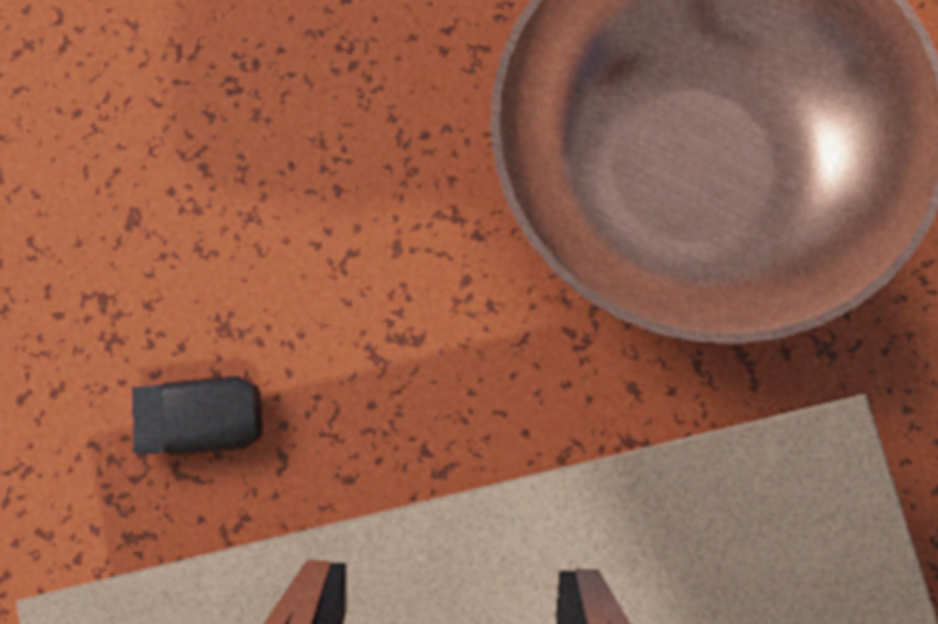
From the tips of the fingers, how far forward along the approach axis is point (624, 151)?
~0.22 metres.
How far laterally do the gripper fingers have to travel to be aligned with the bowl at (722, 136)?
Right 0.10 metres.
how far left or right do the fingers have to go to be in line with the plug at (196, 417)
Left 0.09 metres.
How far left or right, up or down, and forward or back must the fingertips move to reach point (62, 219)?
Left 0.15 metres / up 0.01 metres / forward 0.22 metres.
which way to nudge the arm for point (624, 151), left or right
Right.
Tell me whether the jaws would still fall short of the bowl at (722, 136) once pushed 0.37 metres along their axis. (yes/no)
No.
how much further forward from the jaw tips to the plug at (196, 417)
~0.17 metres.
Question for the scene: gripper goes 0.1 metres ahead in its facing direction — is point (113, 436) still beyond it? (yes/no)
Yes.
